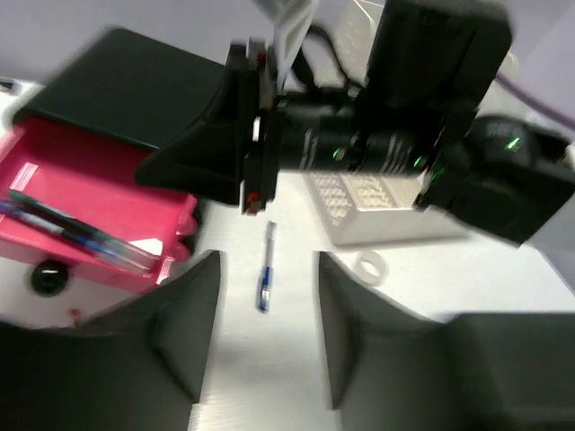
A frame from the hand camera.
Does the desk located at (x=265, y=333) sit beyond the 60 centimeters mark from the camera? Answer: No
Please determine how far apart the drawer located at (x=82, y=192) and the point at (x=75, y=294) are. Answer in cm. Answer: 13.5
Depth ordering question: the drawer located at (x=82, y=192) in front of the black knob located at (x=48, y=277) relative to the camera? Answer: No
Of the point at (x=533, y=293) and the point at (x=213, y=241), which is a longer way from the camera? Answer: point at (x=533, y=293)
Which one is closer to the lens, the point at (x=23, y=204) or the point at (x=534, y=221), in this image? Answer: point at (x=534, y=221)
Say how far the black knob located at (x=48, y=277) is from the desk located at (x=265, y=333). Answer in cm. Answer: 25.2
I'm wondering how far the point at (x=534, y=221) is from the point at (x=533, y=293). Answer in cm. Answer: 57.1
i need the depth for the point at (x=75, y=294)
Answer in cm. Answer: 39.7
